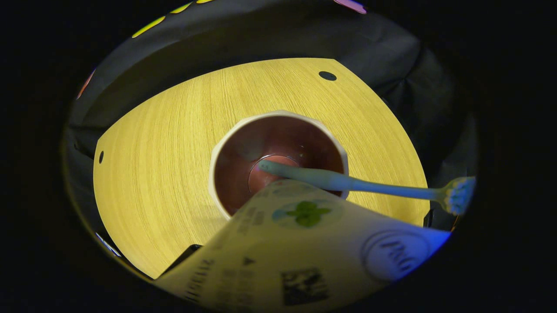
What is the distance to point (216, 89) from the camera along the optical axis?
0.668 feet

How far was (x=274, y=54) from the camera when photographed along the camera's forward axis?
0.228m

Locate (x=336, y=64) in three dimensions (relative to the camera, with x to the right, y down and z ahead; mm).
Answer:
(156, -280, 252)

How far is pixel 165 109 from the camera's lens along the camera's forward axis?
0.189m

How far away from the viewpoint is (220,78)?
212mm

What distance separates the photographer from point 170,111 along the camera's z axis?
188 millimetres

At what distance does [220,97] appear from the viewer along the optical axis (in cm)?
19.9

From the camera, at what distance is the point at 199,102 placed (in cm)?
19.5

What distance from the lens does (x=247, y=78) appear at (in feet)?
0.703

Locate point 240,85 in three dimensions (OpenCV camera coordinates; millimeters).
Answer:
(-62, -148, 207)

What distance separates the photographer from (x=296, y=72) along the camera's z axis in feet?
0.738
